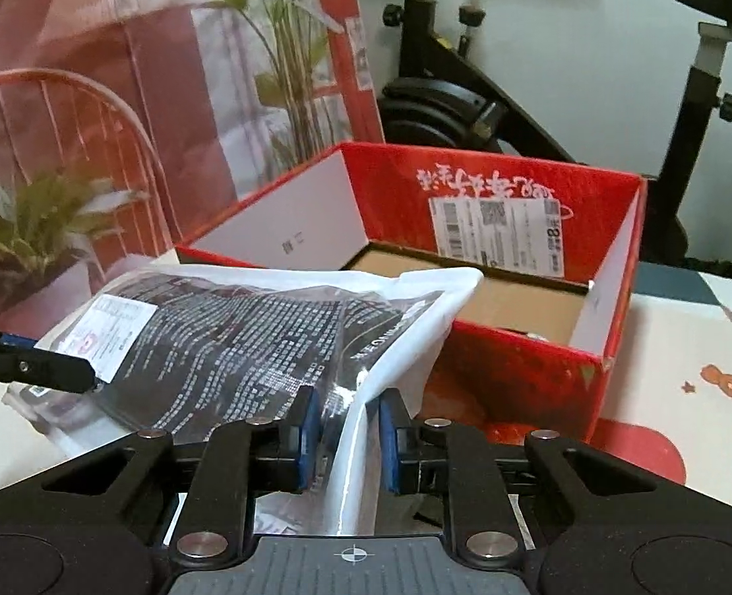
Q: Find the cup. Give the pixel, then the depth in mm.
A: I can't find the cup in this picture.
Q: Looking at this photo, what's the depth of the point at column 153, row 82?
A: 550 mm.
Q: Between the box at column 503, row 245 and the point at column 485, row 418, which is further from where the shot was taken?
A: Looks like the box at column 503, row 245.
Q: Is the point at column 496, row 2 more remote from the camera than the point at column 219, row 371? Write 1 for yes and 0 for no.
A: 1
